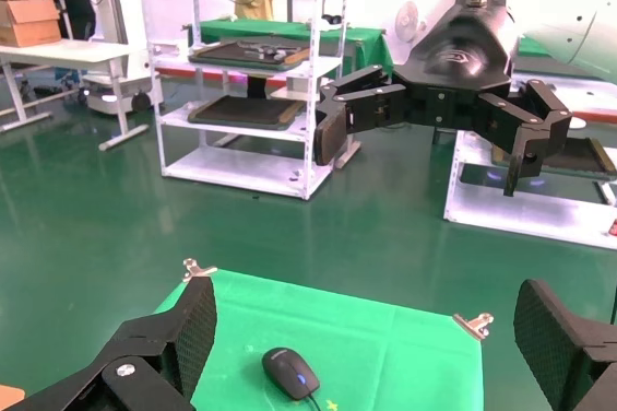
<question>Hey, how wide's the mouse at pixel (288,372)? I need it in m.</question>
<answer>My estimate is 0.053 meters.</answer>
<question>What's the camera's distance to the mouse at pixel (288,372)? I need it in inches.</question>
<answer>Roughly 27.3 inches from the viewpoint.</answer>
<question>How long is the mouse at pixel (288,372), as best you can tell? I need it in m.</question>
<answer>Probably 0.091 meters.</answer>
